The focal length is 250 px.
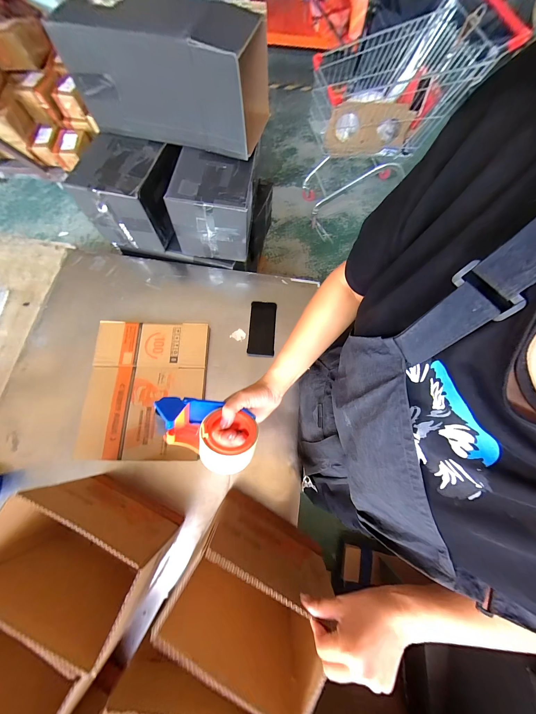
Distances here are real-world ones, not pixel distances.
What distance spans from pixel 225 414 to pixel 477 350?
0.972ft

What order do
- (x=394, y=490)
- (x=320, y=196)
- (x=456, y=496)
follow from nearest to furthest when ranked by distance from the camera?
1. (x=456, y=496)
2. (x=394, y=490)
3. (x=320, y=196)

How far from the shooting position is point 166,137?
0.677m

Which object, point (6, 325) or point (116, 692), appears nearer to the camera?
point (116, 692)

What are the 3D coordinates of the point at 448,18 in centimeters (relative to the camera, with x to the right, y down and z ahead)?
(106.6, -200.1, 149.0)

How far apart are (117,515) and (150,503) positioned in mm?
105

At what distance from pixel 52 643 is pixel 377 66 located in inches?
107.19

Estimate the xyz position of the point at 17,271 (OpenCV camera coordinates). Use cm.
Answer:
(-86.8, -29.5, 87.3)

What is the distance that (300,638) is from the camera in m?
0.445

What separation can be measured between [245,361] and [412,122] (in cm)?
185.8

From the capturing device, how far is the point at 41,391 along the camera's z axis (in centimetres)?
66.7

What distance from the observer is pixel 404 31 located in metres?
1.568

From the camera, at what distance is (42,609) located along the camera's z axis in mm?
369

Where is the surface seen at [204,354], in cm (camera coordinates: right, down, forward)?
(-17.2, -0.8, 68.9)

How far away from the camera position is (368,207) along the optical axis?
2215 millimetres

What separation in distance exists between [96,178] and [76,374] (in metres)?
0.517

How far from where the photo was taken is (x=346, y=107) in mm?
1362

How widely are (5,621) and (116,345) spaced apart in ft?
1.724

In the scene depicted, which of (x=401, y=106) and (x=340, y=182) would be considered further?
(x=340, y=182)

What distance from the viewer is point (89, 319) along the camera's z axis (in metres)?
0.715

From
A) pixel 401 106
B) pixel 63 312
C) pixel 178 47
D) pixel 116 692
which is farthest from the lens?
pixel 401 106

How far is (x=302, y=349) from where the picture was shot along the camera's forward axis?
42.1 centimetres

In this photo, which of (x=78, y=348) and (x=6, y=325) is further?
(x=6, y=325)
